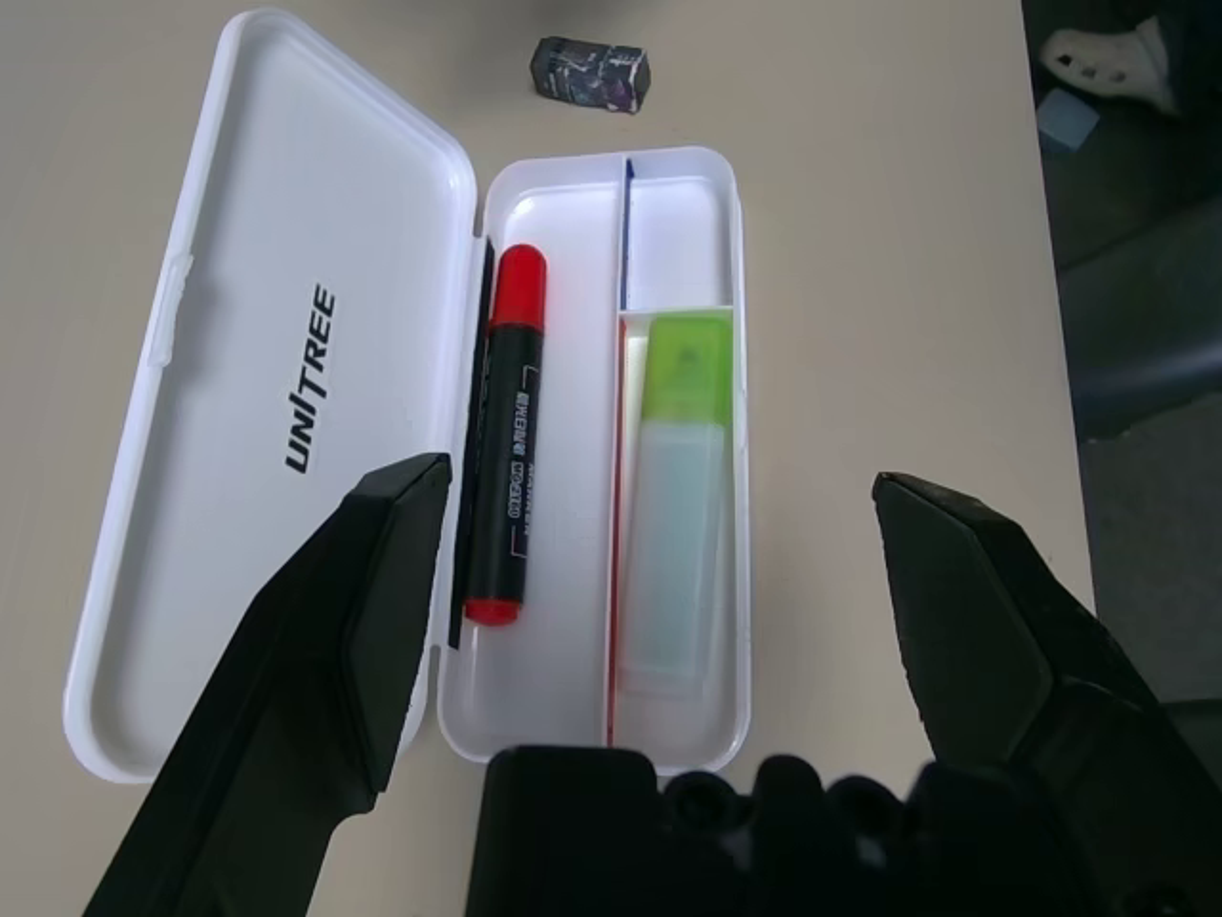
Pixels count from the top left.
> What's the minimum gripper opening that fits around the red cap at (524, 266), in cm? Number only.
1.6
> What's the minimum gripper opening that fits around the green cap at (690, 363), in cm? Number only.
2.6
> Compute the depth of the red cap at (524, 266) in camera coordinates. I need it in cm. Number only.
25.2
